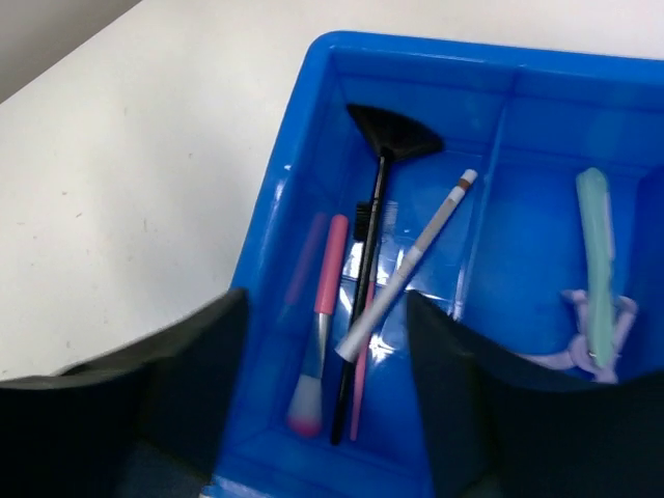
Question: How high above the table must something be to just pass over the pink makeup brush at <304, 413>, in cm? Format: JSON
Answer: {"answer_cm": 1.7}

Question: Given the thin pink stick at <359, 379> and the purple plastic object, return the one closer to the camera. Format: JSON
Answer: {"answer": "purple plastic object"}

